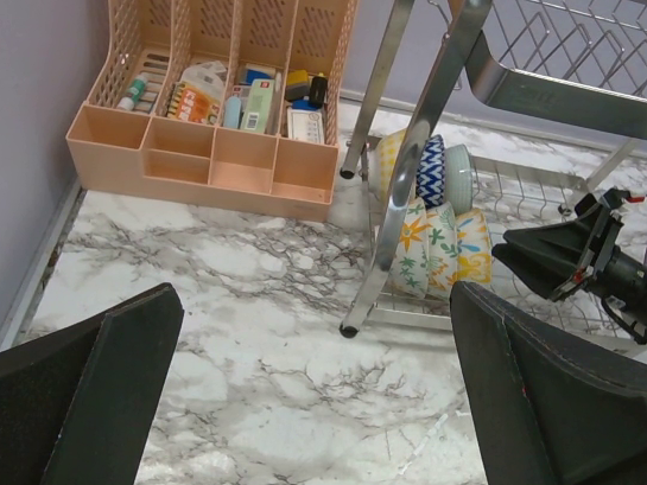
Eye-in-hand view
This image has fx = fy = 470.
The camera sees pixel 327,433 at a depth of 0.500 m.
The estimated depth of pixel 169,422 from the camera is 0.476 m.
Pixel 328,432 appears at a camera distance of 0.500 m.
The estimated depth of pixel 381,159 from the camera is 0.580 m.
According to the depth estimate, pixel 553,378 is 0.079 m from the camera.
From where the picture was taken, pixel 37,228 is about 0.565 m away.
